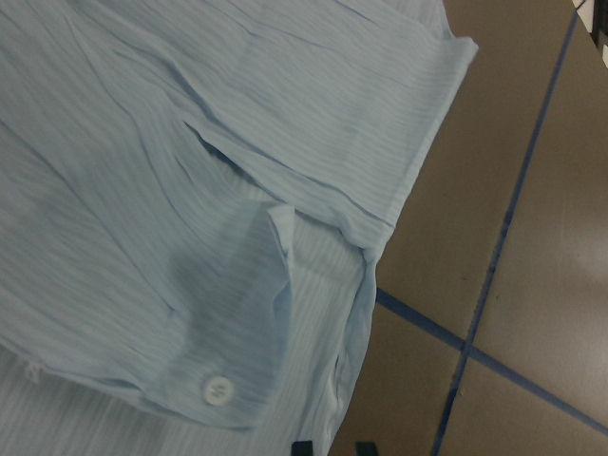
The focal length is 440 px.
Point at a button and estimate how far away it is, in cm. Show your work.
Pixel: (218, 391)
Edge pixels: (203, 390), (234, 390)
Size in pixels = 234 - 203 = 31 px
Physical size ≈ 1.7 cm
Depth = focal length * physical size / size in pixels = 440 * 1.7 / 31 = 24.1 cm
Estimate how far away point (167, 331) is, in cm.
22.3
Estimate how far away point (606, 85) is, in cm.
48.3
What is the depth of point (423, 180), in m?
0.323
